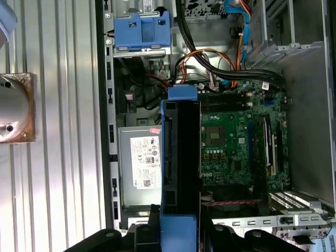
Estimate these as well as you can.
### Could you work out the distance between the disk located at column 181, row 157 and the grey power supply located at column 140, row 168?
About 0.191 metres

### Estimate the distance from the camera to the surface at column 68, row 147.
About 0.472 metres

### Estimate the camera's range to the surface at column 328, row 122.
About 0.334 metres

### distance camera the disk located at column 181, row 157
About 0.131 metres

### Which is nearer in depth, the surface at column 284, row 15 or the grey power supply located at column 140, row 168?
The grey power supply located at column 140, row 168

